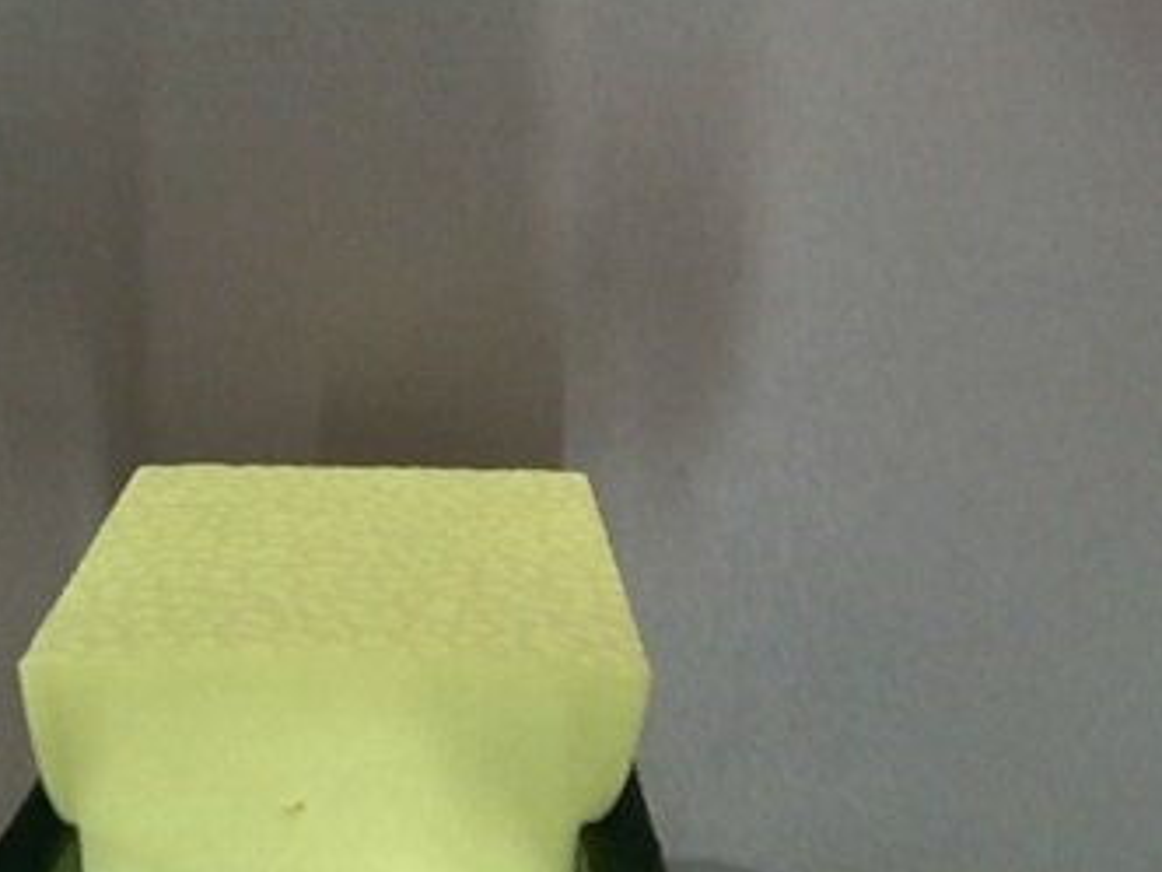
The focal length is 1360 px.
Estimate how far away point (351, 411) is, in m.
0.199
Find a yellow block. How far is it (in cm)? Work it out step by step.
Pixel: (337, 698)
Endpoints: (61, 810), (603, 810)
Size in pixels = 603 - 61 = 542 px
Real size ≈ 5.3 cm
Distance from the camera = focal length * real size / size in pixels = 1360 * 5.3 / 542 = 13.3 cm
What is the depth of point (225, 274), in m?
0.197
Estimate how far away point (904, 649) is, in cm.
20.2
